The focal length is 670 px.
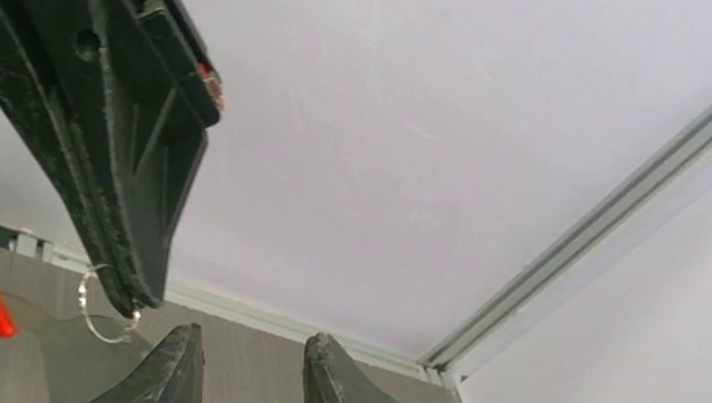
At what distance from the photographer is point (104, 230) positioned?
196 millimetres

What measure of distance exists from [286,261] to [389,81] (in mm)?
279

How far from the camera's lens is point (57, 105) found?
198mm

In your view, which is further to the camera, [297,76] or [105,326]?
[297,76]

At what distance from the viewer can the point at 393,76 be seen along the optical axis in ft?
2.46

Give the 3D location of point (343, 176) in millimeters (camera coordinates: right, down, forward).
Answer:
(-17, -29, 821)

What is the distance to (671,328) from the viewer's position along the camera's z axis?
840 mm

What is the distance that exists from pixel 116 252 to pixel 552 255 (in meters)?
0.86

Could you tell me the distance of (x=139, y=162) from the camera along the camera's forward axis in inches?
8.36

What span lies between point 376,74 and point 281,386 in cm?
37.3

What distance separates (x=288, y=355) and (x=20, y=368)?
1.128 feet

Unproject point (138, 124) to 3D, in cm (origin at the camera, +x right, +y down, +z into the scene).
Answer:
(-7.4, -2.6, 22.3)

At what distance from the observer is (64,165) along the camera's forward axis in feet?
0.64

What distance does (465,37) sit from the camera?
0.74 metres

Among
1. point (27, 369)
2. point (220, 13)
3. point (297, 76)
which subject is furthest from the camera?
point (297, 76)

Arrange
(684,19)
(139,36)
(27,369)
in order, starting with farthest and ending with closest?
(684,19), (27,369), (139,36)

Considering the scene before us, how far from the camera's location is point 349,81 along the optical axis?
2.434 ft

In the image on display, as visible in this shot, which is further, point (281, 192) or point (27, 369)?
point (281, 192)

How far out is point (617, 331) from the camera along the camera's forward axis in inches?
35.07

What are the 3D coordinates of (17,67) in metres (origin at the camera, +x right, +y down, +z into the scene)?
(-0.101, -0.041, 0.193)

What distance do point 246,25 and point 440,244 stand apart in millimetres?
414

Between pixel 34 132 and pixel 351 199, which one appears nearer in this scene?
pixel 34 132

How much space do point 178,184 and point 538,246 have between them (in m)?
0.81
